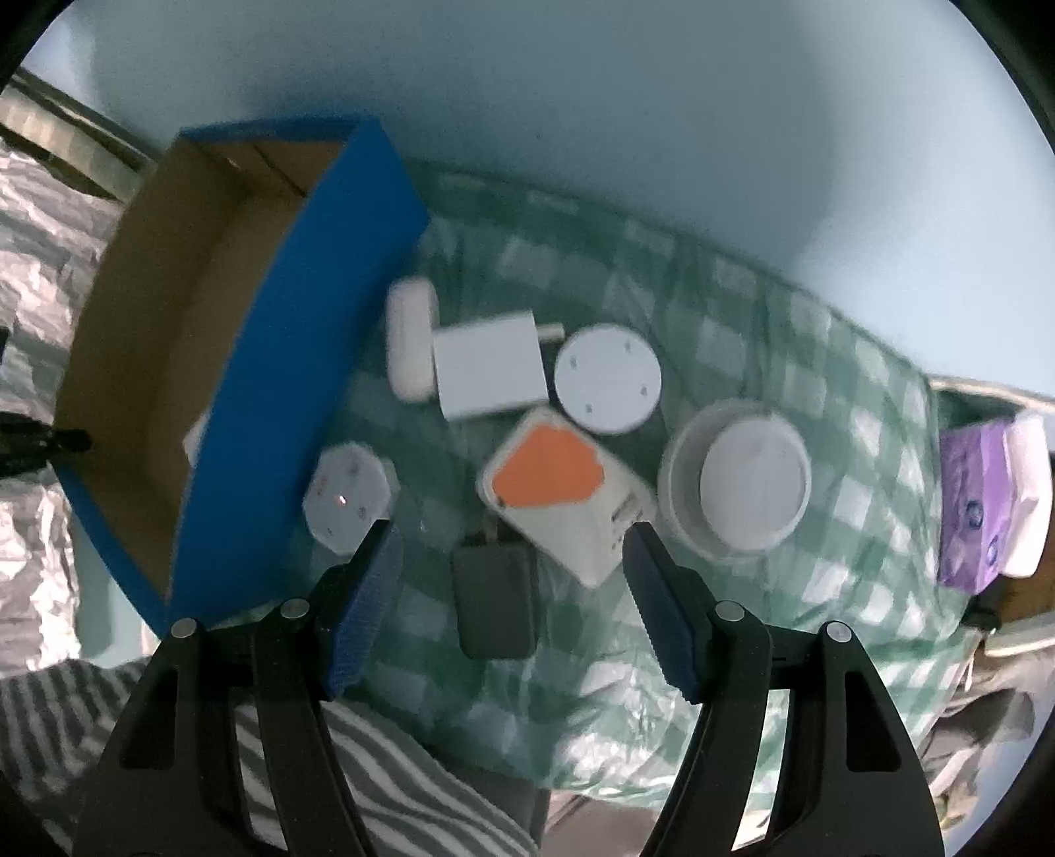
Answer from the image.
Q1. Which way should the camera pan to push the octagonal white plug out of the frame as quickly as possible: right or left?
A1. Right.

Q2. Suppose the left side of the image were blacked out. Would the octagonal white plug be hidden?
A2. Yes.

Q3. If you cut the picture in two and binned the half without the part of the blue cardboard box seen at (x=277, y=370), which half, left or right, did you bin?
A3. Right.

